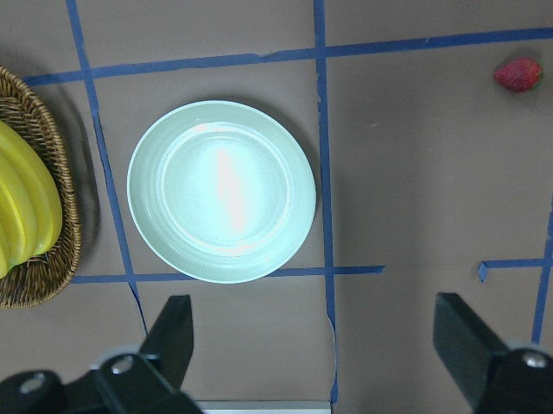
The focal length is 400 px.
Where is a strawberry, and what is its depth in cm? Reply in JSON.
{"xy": [519, 75], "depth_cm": 36.0}
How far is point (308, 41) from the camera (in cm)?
38.7
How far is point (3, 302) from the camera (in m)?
0.467
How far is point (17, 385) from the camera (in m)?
0.090
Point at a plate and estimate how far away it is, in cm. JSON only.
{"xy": [221, 194], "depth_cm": 43.5}
